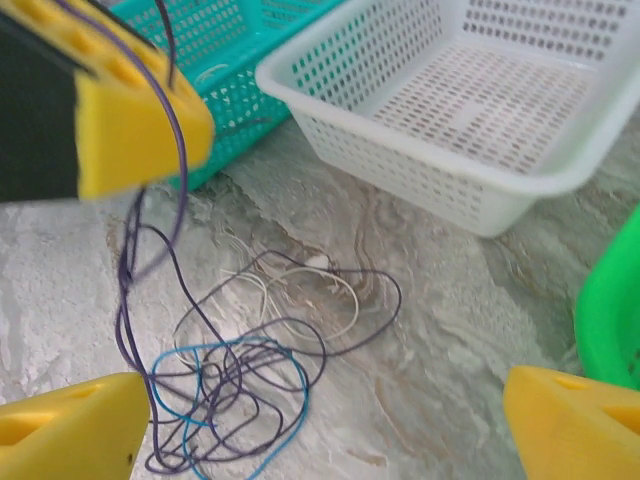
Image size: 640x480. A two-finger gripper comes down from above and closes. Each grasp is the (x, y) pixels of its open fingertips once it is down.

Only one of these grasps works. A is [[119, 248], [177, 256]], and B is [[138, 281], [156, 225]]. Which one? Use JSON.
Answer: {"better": "A", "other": "slips"}

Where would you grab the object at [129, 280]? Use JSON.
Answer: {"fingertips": [[108, 282], [182, 251]]}

